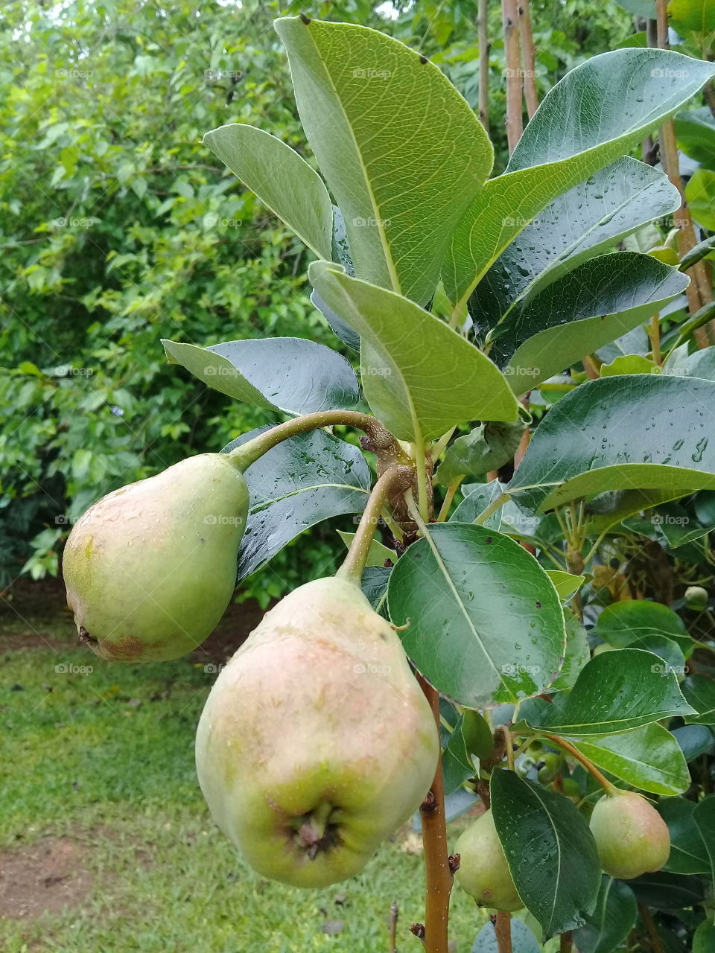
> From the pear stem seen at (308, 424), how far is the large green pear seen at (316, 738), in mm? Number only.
109
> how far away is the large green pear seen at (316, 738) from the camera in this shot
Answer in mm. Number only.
296
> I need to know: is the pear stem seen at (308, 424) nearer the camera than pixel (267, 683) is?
no
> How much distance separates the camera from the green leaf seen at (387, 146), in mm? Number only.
339
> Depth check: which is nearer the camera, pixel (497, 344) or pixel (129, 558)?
pixel (129, 558)
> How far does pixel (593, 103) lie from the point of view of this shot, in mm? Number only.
387
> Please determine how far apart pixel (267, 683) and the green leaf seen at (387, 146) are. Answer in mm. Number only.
145
